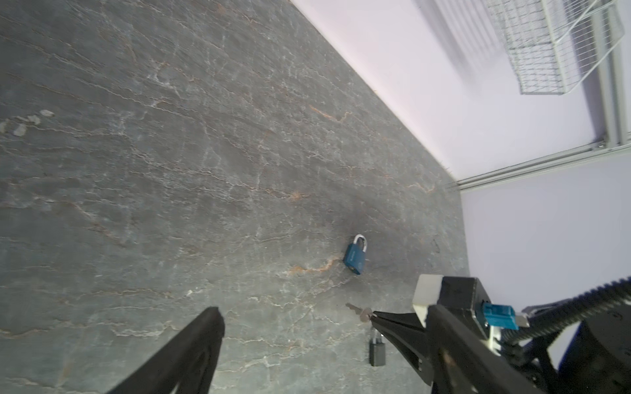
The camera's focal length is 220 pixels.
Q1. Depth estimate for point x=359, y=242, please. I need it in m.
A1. 0.408 metres

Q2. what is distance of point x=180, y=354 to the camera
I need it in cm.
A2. 6.9 centimetres

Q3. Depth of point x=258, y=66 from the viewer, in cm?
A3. 35.2 centimetres

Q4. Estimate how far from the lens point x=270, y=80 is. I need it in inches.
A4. 14.2 inches

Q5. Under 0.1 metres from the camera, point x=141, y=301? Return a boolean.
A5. False

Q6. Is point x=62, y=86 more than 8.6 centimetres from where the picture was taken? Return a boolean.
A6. True

